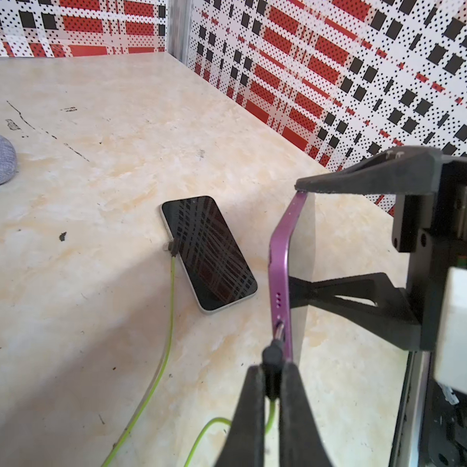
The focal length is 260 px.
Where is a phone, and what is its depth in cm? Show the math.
Position in the image: (218, 271)
Edge pixels: (188, 198), (232, 304)
Size in pixels = sqrt((232 - 188)^2 + (304 - 198)^2) = 115 px
Actual size: about 14.5 cm
Depth = focal length * actual size / size in pixels = 260 * 14.5 / 115 = 32.8 cm
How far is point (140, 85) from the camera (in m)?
0.494
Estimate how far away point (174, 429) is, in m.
0.206
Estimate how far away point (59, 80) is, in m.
0.420
